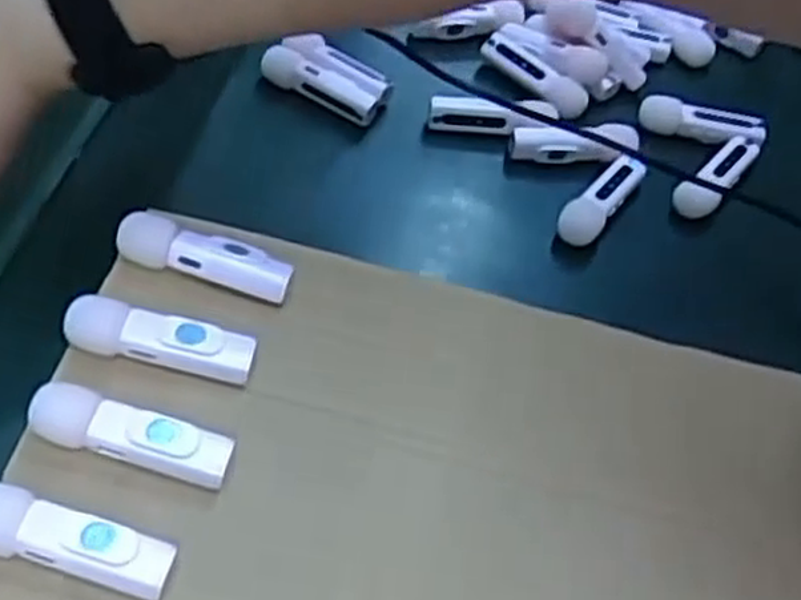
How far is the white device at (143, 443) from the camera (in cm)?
30.5
